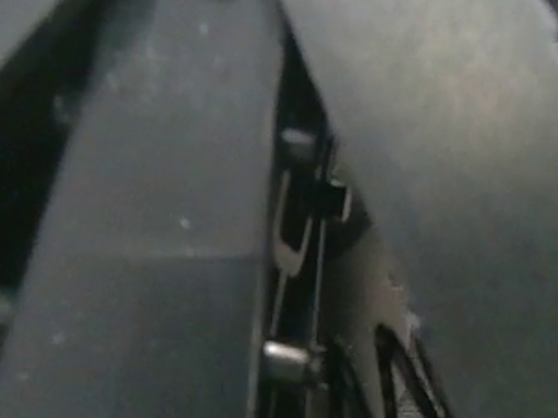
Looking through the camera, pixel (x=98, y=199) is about 6.9 cm away.
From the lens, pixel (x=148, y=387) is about 6.0 cm away.
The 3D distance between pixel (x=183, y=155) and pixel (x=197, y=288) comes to 1.3 cm.
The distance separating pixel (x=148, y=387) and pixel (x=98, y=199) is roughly 1.7 cm.
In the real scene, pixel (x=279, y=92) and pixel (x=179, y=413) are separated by 2.8 cm, point to point.
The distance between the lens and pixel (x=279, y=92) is 6.8 cm.
